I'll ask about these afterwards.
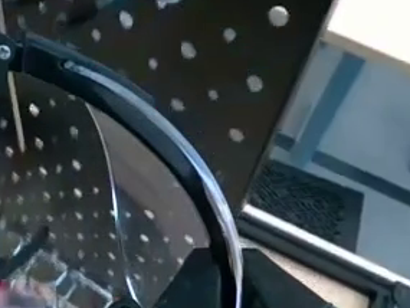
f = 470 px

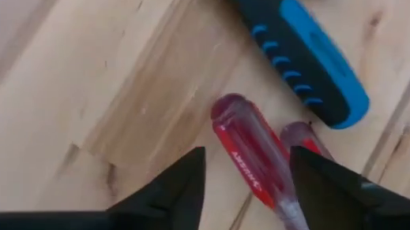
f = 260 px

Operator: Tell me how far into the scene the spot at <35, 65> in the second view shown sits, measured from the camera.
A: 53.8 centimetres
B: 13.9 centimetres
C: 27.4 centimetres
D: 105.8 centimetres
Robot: B
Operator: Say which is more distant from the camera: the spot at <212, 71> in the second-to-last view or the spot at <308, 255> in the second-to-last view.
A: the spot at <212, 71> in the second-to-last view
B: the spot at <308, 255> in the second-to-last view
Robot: B
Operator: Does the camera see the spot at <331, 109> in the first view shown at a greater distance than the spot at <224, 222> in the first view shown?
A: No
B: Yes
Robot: B
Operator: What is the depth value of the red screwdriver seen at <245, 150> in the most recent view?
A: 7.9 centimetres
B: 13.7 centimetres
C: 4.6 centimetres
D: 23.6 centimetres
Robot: B
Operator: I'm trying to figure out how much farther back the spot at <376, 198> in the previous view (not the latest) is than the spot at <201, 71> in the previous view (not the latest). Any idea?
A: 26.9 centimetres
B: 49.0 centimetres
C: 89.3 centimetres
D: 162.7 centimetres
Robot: D
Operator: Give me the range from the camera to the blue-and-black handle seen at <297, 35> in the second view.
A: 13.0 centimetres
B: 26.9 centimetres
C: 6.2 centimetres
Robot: A
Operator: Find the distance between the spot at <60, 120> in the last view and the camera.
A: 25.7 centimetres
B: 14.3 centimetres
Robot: B
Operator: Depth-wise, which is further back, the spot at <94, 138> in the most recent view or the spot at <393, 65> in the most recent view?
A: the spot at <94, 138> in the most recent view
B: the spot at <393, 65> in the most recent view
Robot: B
